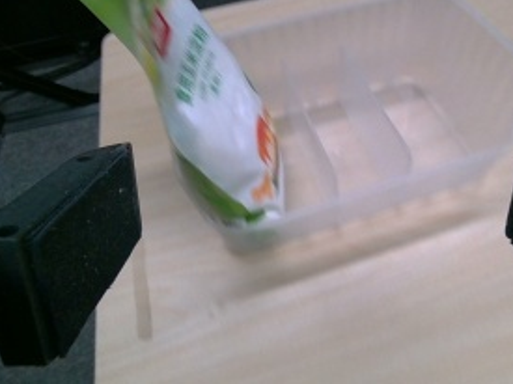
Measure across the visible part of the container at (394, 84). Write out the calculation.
True size ≈ 15.8 cm
Edges: (340, 8), (389, 206)
Size in the image = √((389 - 340)² + (206 - 8)²) = 204 px
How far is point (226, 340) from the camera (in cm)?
25.8
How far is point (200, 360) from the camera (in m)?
0.252
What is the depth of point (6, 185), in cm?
112.5
